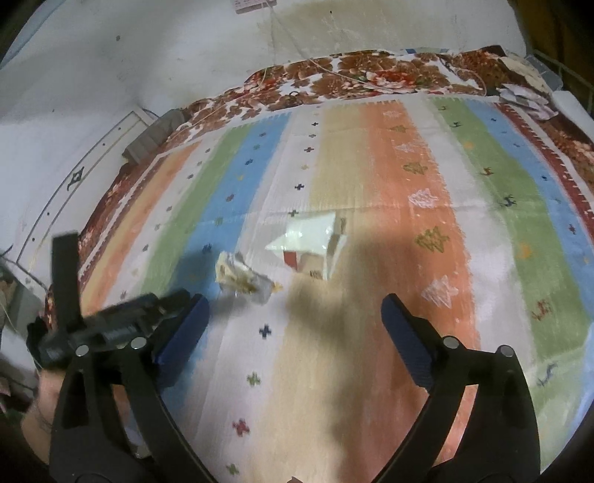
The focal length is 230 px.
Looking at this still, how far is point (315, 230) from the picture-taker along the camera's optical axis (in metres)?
0.227

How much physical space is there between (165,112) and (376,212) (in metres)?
1.373

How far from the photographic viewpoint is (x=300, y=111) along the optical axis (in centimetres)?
58.7

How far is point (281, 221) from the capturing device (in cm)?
33.8

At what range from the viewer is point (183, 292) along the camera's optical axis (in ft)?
0.628

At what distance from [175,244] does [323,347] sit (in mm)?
332

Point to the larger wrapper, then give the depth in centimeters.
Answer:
(307, 242), 22.5 centimeters

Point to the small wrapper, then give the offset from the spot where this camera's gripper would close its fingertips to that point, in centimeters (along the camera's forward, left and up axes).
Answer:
(244,279), offset (13.2, 5.9, -1.5)

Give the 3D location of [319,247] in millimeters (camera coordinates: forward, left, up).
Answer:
(224, -25, -12)

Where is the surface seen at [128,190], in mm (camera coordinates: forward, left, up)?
(737, 676, 183)

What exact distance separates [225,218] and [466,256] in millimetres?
371

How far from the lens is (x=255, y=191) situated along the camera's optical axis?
409 mm

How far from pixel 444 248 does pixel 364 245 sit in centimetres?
10.1

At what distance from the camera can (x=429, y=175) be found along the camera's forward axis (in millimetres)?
303

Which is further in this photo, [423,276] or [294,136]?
[294,136]

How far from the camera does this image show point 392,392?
159mm

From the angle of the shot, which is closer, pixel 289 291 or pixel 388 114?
pixel 289 291

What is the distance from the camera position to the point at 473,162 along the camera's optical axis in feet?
0.949

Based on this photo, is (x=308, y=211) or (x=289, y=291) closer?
(x=289, y=291)
